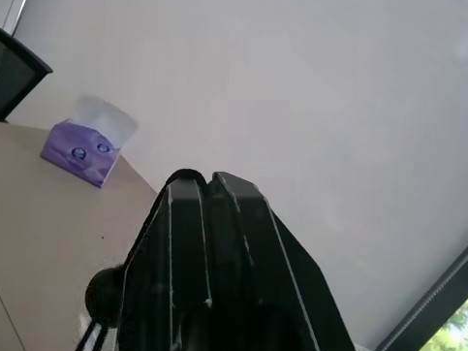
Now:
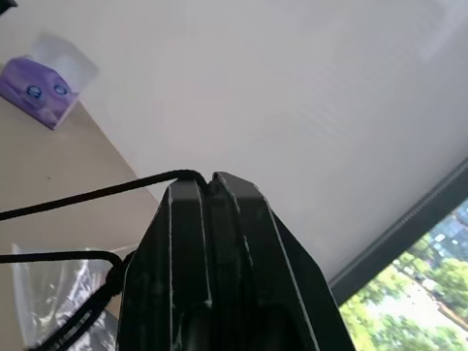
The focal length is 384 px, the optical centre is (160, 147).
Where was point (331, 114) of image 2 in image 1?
[379, 137]
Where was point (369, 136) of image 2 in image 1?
[424, 154]
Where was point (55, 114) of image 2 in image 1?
[101, 172]
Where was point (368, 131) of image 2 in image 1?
[422, 149]
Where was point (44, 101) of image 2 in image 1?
[89, 161]
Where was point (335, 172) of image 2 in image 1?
[393, 196]
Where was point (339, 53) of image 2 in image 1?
[377, 74]
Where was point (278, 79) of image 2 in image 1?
[317, 109]
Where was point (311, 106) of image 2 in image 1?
[356, 131]
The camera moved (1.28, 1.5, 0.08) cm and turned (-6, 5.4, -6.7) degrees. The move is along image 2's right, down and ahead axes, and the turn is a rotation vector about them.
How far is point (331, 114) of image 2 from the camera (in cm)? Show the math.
Same point in image 1: (379, 137)
Lens distortion: small
With the camera's turn undone = (379, 137) rotated by (6, -5.4, 6.7) degrees = (336, 121)
Parallax in y = 121 - 114 = 7 px, too small to triangulate
Estimated depth ≈ 84.1 cm
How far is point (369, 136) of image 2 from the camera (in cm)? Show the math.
Same point in image 1: (424, 154)
Lens distortion: small
With the camera's turn undone = (424, 154) rotated by (6, -5.4, 6.7) degrees = (374, 142)
Parallax in y = 142 - 136 = 6 px, too small to triangulate
Estimated depth ≈ 82.3 cm
